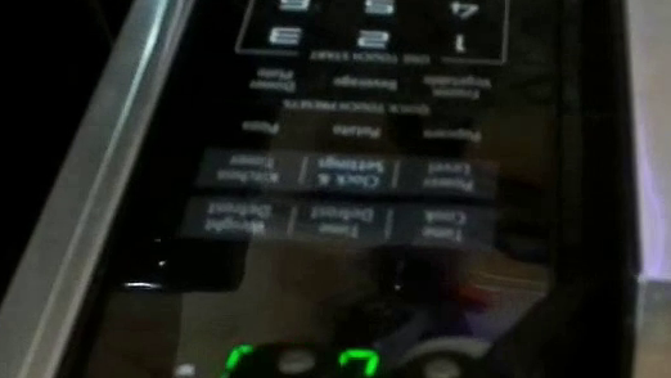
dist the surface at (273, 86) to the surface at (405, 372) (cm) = 10.1
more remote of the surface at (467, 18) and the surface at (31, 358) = surface at (467, 18)
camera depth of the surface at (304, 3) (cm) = 22.6
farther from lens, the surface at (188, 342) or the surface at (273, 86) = surface at (273, 86)
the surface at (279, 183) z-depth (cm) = 19.2
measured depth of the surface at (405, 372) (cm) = 12.0
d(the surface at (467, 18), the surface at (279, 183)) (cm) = 6.2
